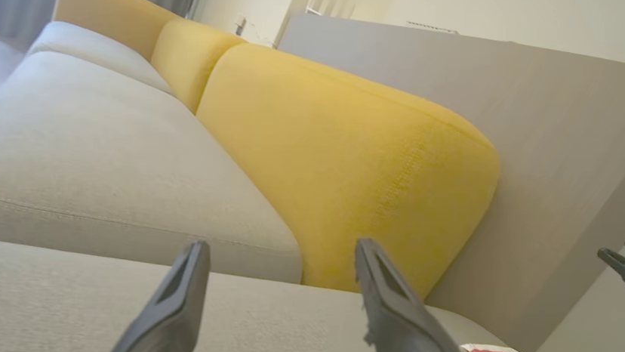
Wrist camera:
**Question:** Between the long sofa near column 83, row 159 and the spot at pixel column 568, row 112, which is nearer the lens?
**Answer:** The long sofa near column 83, row 159

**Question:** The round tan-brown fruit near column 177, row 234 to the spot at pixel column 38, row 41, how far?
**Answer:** Can't see any round tan-brown fruit

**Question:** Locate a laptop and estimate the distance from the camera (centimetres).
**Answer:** Can't see any laptop

